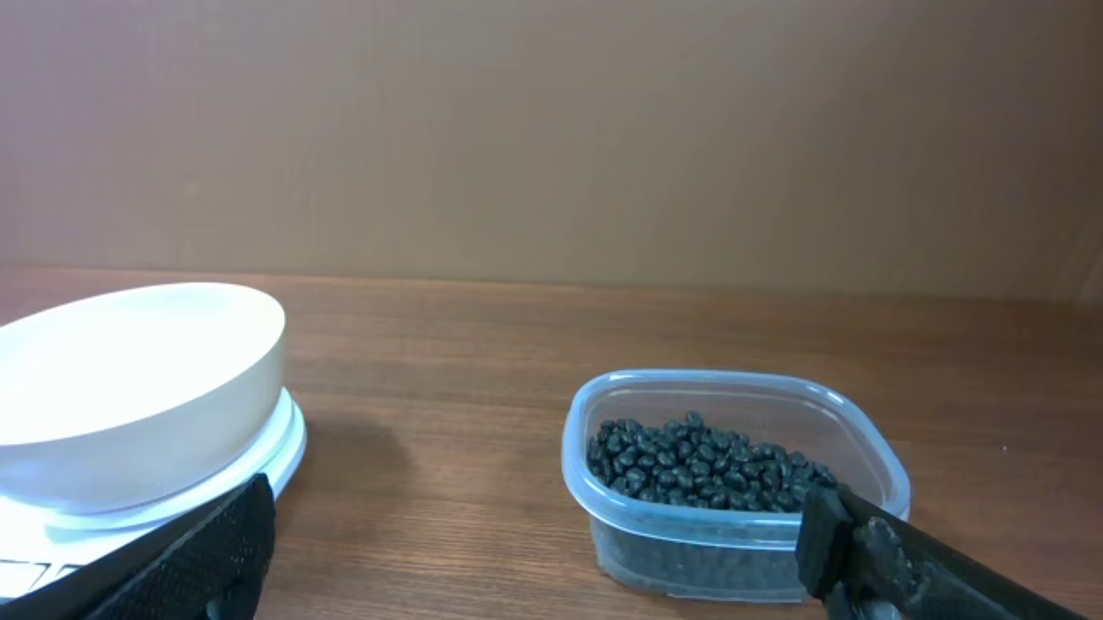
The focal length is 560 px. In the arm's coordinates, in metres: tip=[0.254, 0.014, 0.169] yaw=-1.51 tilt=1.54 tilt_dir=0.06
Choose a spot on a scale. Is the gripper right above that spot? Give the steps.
Scale: at (56, 541)
Spot straight below the gripper: below the picture
Gap right in the picture ≈ -0.249 m
Gap up in the picture ≈ 0.128 m
Picture right, in the arm's axes = (cos(yaw), sin(yaw)) = (cos(-1.51), sin(-1.51)) = (0.061, -0.998)
Picture up, in the arm's axes = (-sin(yaw), cos(yaw)) = (0.998, 0.061)
Move = gap right * picture right + gap up * picture up = -0.249 * (0.061, -0.998) + 0.128 * (0.998, 0.061) = (0.113, 0.256) m
Goal = tip + move = (0.254, 0.014) + (0.113, 0.256) = (0.367, 0.270) m
Distance to move = sqrt(0.113^2 + 0.256^2) = 0.280 m
Lined up (within 0.02 m)? 0.280 >= 0.02, so no
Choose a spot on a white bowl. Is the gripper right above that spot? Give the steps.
White bowl: at (143, 367)
Spot straight below the gripper: below the picture
Gap right in the picture ≈ -0.266 m
Gap up in the picture ≈ 0.238 m
Picture right, in the arm's axes = (cos(yaw), sin(yaw)) = (cos(-1.51), sin(-1.51)) = (0.061, -0.998)
Picture up, in the arm's axes = (-sin(yaw), cos(yaw)) = (0.998, 0.061)
Move = gap right * picture right + gap up * picture up = -0.266 * (0.061, -0.998) + 0.238 * (0.998, 0.061) = (0.221, 0.280) m
Goal = tip + move = (0.254, 0.014) + (0.221, 0.280) = (0.475, 0.294) m
Distance to move = sqrt(0.221^2 + 0.280^2) = 0.357 m
Lined up (within 0.02 m)? 0.357 >= 0.02, so no
